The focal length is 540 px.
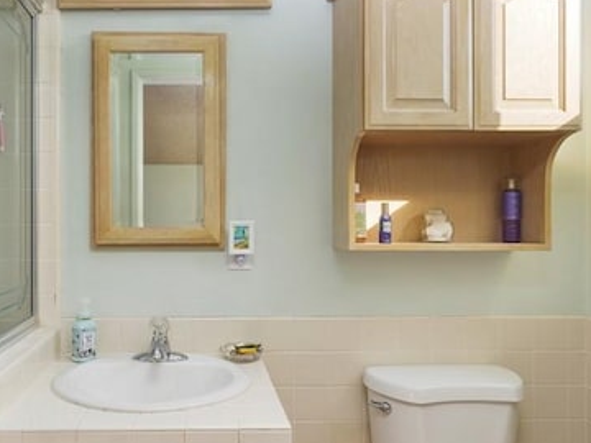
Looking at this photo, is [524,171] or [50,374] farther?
[524,171]

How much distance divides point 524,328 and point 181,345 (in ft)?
3.73

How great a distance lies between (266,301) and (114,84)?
0.87m

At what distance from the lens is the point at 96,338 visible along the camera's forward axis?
1642 mm

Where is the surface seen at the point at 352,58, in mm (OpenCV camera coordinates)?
(155, -476, 1631)

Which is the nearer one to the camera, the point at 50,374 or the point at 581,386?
the point at 50,374

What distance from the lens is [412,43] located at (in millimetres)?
1565

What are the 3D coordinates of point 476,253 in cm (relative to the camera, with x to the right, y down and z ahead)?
(58, 11, 192)

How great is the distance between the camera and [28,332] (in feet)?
5.09

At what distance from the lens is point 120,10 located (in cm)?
170

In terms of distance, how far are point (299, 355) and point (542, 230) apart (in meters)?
0.84

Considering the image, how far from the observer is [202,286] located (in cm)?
176

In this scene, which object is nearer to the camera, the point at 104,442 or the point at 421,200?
the point at 104,442

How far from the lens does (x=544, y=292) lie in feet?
6.44

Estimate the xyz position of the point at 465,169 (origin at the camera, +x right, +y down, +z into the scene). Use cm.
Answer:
(54, -17, 190)

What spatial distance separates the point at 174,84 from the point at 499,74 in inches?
37.5

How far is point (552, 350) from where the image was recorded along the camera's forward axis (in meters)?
1.95

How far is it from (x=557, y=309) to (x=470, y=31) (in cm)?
98

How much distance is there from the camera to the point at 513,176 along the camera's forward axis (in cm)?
191

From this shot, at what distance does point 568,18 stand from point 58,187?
5.16 feet

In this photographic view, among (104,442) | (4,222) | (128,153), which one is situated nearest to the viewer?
(104,442)

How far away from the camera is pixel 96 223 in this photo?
1.68 m

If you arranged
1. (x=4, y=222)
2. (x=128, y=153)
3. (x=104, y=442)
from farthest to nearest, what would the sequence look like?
(x=128, y=153)
(x=4, y=222)
(x=104, y=442)
